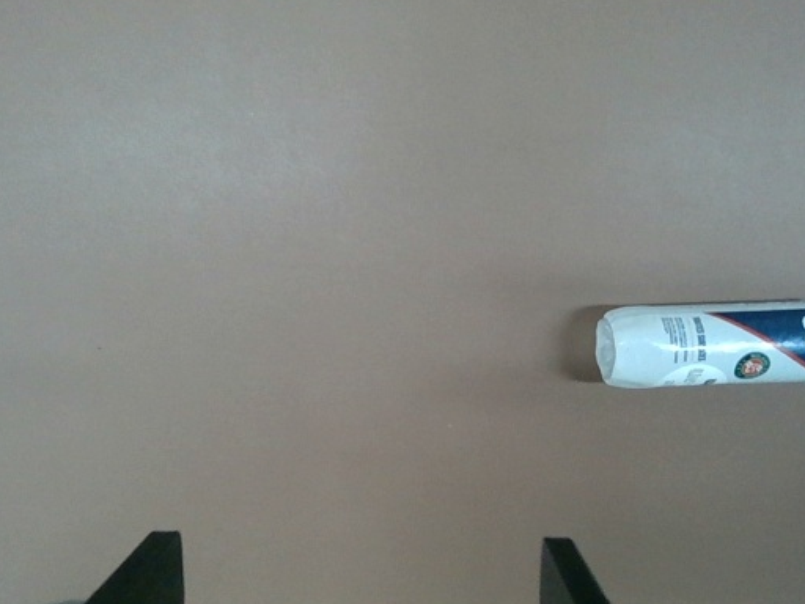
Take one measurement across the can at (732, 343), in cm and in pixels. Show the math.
Physical span ≈ 7.0 cm
Opposite edges: (731, 304), (733, 382)
Span in pixels = √((733 − 731)² + (382 − 304)²) = 78 px
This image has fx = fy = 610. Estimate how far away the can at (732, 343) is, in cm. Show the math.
Distance from the camera = focal length × physical span / span in pixels = 610 × 7.0 / 78 = 54.7 cm
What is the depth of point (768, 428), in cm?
61.1
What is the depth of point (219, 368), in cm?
60.2
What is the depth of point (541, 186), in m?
0.562
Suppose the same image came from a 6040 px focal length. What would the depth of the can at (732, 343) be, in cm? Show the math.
Distance from the camera = focal length × physical span / span in pixels = 6040 × 7.0 / 78 = 542.1 cm
